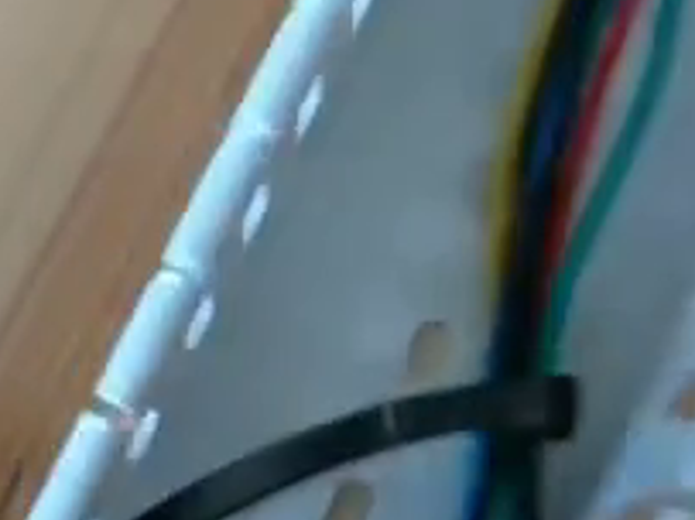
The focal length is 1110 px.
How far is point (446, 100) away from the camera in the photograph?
0.148 meters

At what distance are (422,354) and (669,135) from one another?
0.132ft

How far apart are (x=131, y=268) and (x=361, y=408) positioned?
3.5 cm

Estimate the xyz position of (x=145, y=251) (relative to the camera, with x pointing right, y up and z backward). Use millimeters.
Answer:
(-27, 1, -146)

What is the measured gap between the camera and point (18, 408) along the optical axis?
14.0cm

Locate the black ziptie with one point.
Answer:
[357,449]

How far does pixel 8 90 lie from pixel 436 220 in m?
0.060

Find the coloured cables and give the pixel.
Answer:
(597, 15)

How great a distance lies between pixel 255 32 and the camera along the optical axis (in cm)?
15.3

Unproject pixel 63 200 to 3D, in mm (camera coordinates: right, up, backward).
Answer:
(-38, 8, -147)

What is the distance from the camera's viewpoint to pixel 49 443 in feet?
0.457

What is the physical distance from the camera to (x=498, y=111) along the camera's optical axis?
0.147m

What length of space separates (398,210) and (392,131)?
10mm

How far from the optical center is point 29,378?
0.464 feet

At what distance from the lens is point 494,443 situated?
0.135 m

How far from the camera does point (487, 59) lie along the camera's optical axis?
0.489 feet
